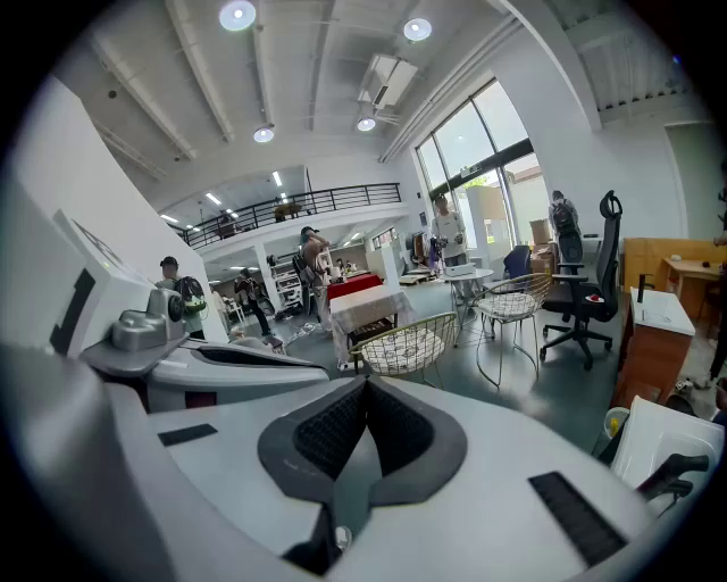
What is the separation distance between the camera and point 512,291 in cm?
141.8

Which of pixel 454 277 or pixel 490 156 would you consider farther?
pixel 490 156

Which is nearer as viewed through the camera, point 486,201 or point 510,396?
point 510,396

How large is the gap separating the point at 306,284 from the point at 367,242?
439.9 centimetres

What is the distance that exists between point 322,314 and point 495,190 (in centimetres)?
411.5

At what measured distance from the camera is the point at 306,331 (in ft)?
10.170

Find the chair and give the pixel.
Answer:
(408, 348)

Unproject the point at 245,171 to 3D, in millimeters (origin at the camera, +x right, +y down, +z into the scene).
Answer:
(-3685, -3664, 3932)

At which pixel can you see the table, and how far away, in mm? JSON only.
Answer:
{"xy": [367, 306], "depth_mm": 1337}

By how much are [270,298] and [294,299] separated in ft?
2.633

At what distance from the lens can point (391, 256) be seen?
3648 millimetres

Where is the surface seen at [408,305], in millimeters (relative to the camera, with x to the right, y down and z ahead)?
(343, 115, 1396)

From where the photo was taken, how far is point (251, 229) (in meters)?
4.563

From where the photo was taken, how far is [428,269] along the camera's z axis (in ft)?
17.023

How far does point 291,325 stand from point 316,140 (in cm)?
582.8

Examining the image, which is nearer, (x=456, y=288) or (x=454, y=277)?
(x=454, y=277)

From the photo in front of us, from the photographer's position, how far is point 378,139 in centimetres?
517.9

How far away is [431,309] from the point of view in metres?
2.667

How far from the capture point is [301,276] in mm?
2280
